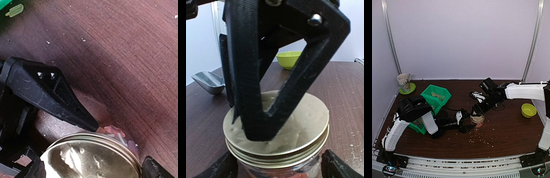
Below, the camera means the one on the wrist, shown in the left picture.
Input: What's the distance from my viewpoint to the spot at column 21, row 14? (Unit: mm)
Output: 199mm
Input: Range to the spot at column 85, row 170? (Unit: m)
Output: 0.096m
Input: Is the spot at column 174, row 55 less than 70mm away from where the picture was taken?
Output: no
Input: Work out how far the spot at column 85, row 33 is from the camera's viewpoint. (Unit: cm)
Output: 17.0cm
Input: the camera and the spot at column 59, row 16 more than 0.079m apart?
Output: yes
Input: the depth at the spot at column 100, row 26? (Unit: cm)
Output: 16.6cm
